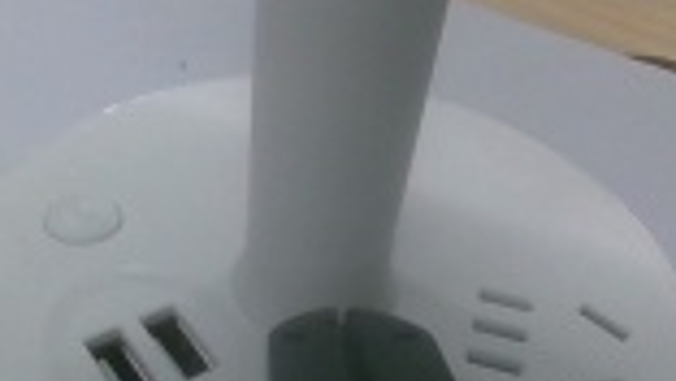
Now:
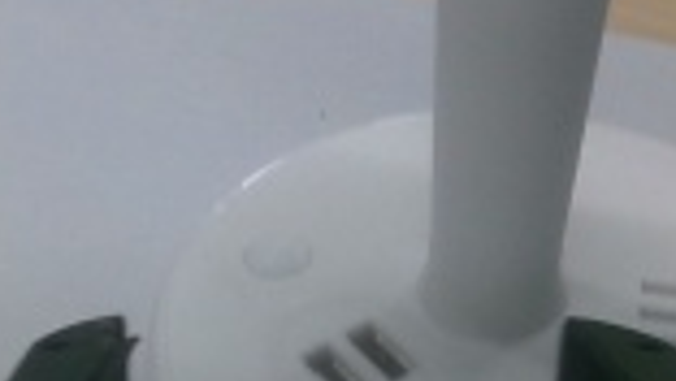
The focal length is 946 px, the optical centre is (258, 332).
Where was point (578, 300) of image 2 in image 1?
[408, 304]
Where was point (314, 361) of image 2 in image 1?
[100, 347]
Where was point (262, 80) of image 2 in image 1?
[123, 18]
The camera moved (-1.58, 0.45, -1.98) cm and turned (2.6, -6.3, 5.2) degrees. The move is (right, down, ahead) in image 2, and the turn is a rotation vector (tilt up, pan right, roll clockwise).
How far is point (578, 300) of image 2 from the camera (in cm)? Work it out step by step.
Match in image 1: (408, 304)
Lens distortion: small
With the camera's turn undone = (408, 304) rotated by (-2.6, 6.3, -5.2) degrees = (515, 328)
Disparity in x = 515 - 578 = -63 px
Pixels from centre = 515 - 258 = 257 px
Depth = (focal length * move right - pixels from centre * move ahead) / disparity = (946 * (-1.58) - 257 * (-1.98)) / (-63) = (-1494.68 - (-508.86)) / (-63) = -985.82 / (-63) = 15.6 cm
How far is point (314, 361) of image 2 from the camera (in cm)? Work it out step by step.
Match in image 1: (100, 347)
Lens distortion: small
With the camera's turn undone = (100, 347) rotated by (-2.6, 6.3, -5.2) degrees = (209, 399)
Disparity in x = 209 - 314 = -105 px
Pixels from centre = 209 - 258 = -49 px
Depth = (focal length * move right - pixels from centre * move ahead) / disparity = (946 * (-1.58) - (-49) * (-1.98)) / (-105) = (-1494.68 - 97.02) / (-105) = -1591.7 / (-105) = 15.2 cm
